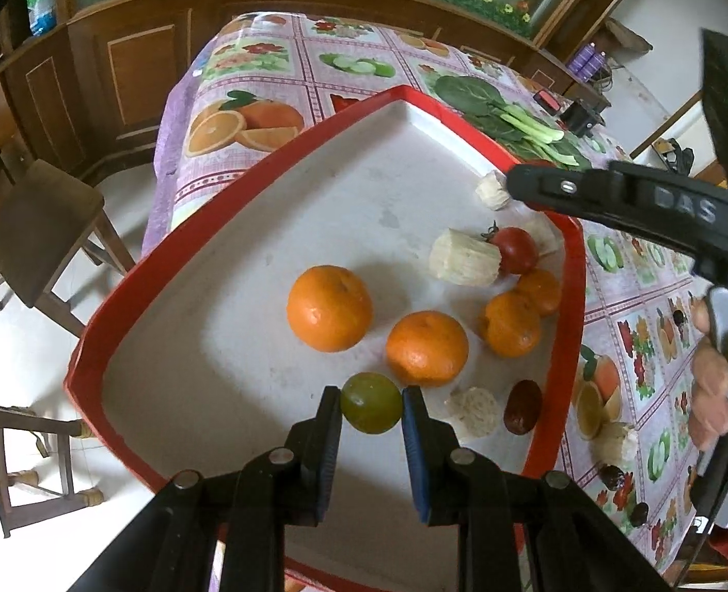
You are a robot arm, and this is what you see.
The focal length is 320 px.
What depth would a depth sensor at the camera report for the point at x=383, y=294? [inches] 6.4
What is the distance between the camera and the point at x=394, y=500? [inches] 4.7
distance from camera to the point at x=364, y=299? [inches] 4.9
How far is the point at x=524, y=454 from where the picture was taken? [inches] 5.6
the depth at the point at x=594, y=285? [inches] 9.7
